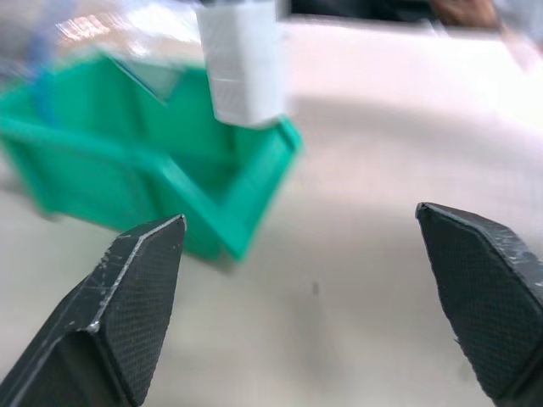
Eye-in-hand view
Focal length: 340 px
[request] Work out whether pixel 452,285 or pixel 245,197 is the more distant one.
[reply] Pixel 245,197
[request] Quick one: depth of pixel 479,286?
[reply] Roughly 0.071 m
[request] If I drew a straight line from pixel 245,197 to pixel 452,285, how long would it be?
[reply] Roughly 0.149 m
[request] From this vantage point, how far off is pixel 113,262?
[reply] Roughly 0.067 m
